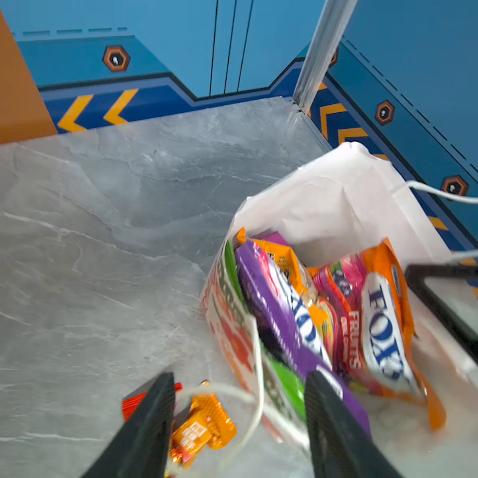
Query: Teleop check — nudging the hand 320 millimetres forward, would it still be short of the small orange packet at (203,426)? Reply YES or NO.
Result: NO
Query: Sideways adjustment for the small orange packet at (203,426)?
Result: 43 millimetres to the left
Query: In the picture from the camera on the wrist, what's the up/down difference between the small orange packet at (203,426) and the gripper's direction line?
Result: 249 millimetres down
